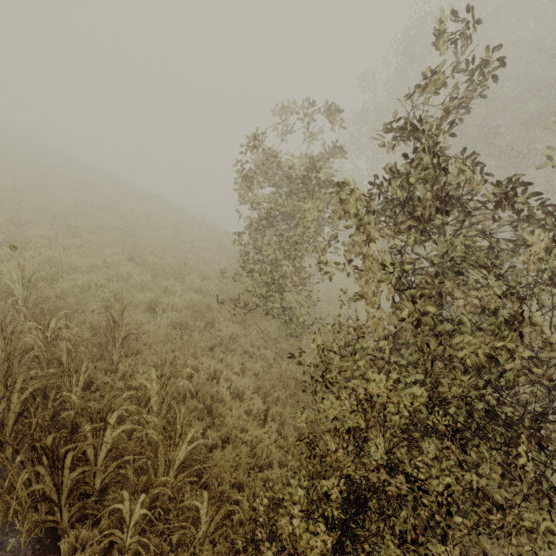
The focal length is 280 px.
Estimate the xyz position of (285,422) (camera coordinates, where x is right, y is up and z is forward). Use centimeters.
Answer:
(15, -285, 547)

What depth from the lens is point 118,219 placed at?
1343cm

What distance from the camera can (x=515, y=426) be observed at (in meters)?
3.54

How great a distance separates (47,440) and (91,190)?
16397 millimetres

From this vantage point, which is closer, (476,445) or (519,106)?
(476,445)

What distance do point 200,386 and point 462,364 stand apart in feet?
13.9

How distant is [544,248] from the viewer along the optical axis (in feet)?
8.39

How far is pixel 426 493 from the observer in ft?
5.55

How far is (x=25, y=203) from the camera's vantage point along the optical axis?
1123 centimetres

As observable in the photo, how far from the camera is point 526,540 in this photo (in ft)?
9.20

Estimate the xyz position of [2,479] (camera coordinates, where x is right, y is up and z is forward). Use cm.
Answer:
(-284, -207, 286)

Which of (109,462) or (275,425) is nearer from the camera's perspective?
(109,462)

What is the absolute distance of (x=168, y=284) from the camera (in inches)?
340

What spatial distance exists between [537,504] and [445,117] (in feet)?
13.5

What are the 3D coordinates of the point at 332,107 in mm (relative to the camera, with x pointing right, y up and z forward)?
(1202, 3778, 6152)

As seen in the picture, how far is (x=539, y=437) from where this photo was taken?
8.48 ft

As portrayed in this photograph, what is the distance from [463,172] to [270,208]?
3697 millimetres

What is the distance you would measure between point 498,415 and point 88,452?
177 inches

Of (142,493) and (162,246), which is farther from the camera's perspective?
(162,246)

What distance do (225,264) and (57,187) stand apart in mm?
10897

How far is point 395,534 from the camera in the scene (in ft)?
6.12

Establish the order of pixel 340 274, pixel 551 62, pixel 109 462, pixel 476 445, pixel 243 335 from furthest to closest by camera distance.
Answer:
pixel 340 274 > pixel 551 62 > pixel 243 335 > pixel 109 462 > pixel 476 445

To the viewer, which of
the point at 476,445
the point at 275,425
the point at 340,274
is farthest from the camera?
the point at 340,274
